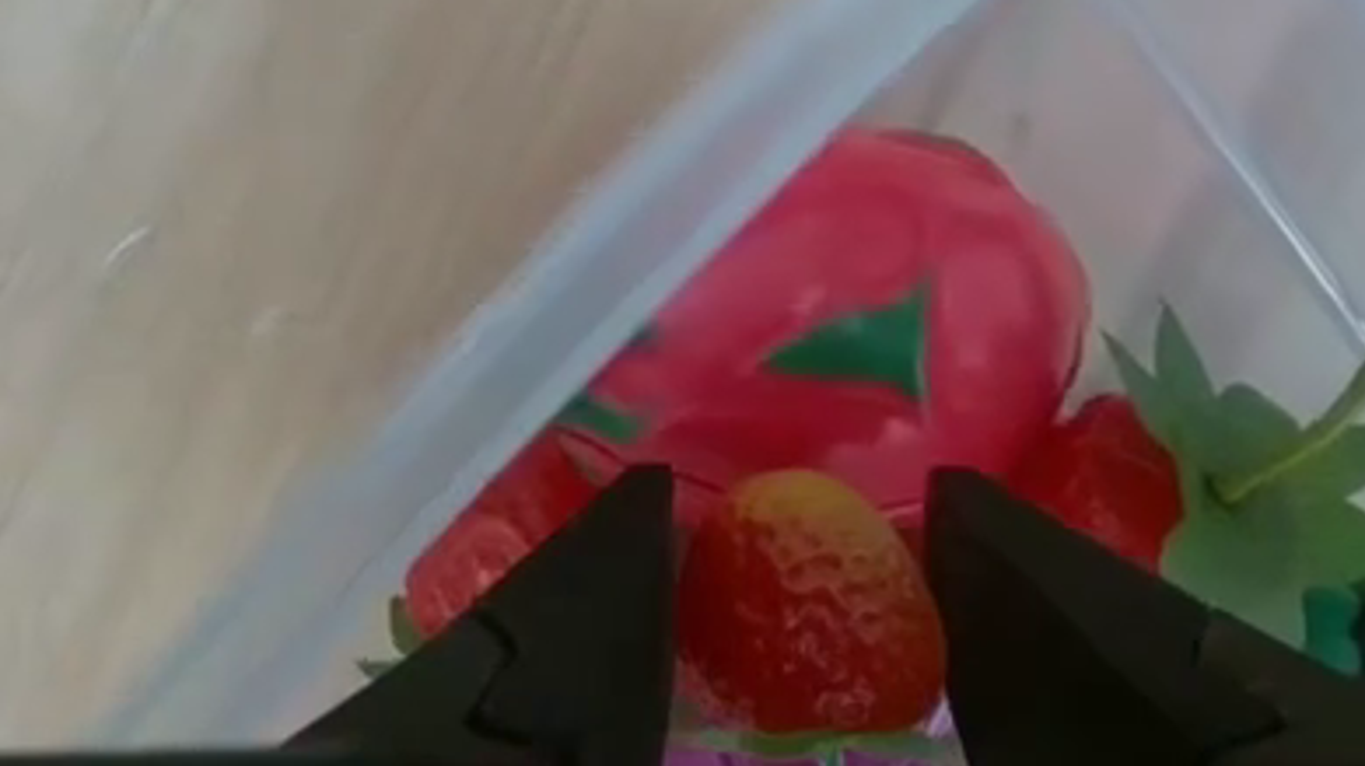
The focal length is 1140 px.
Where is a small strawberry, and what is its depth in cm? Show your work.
Location: (803, 606)
Endpoints: (812, 470), (812, 732)
Apparent span = 732 - 470 = 262 px
Real span ≈ 2.4 cm
Distance = focal length · real span / apparent span = 1140 · 2.4 / 262 = 10.4 cm
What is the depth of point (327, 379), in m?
0.150
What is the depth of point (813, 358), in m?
0.123
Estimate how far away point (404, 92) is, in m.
0.145
